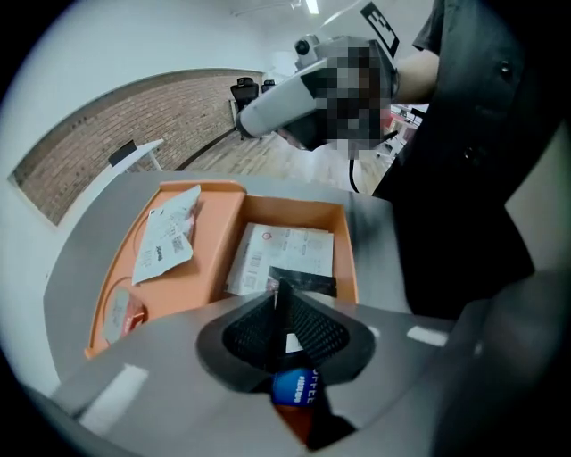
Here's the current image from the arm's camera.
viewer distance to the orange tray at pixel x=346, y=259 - 13.1 cm
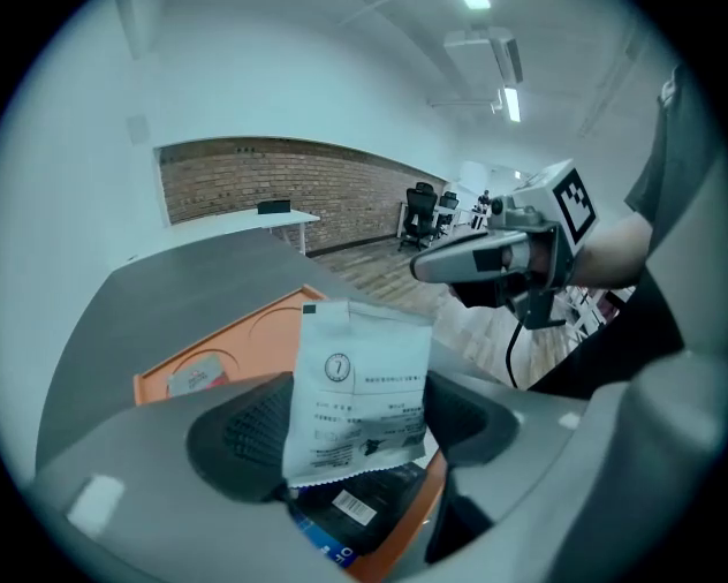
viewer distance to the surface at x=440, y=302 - 172.0 cm
